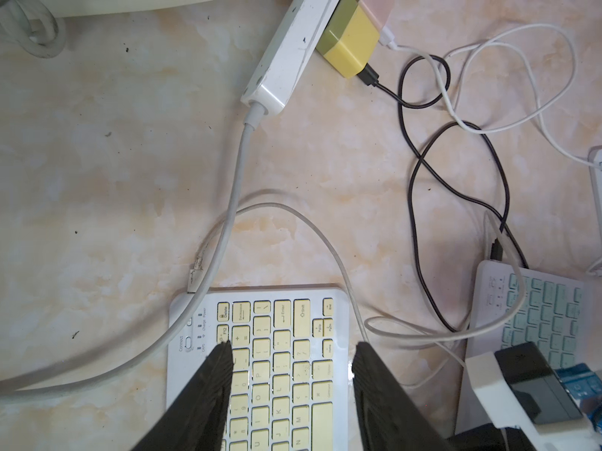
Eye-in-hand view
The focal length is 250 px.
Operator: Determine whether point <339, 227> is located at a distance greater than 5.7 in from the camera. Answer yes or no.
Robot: Yes
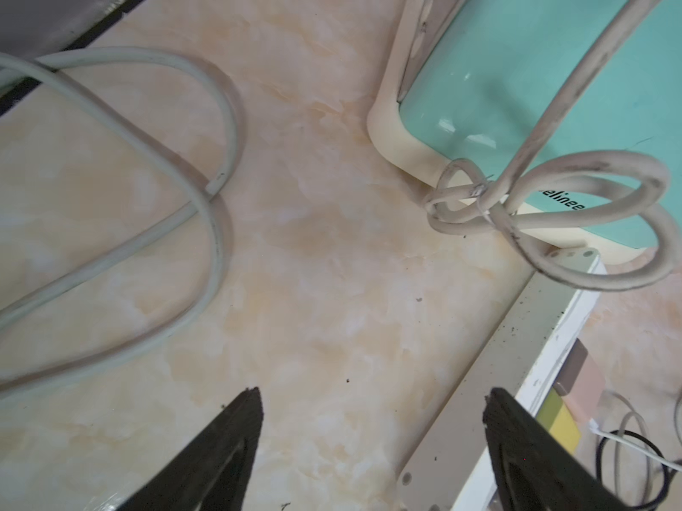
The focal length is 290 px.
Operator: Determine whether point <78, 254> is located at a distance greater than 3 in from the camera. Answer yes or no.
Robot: Yes
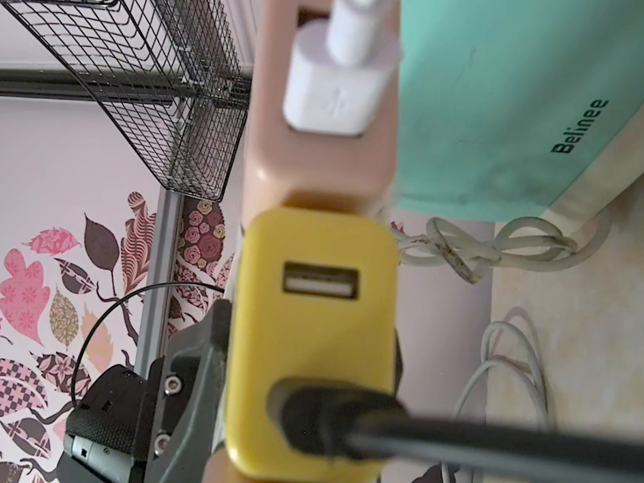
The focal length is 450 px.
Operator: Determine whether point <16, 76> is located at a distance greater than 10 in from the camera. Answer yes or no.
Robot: Yes
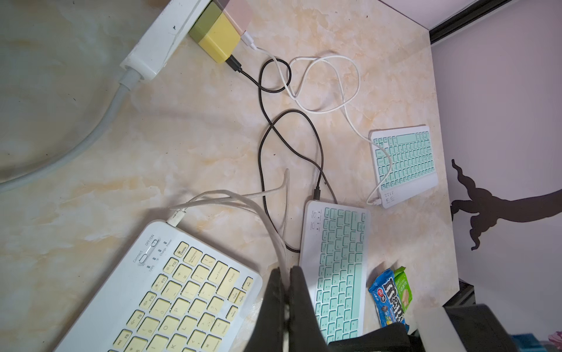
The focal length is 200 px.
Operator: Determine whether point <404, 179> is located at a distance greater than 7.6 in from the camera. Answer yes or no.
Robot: Yes
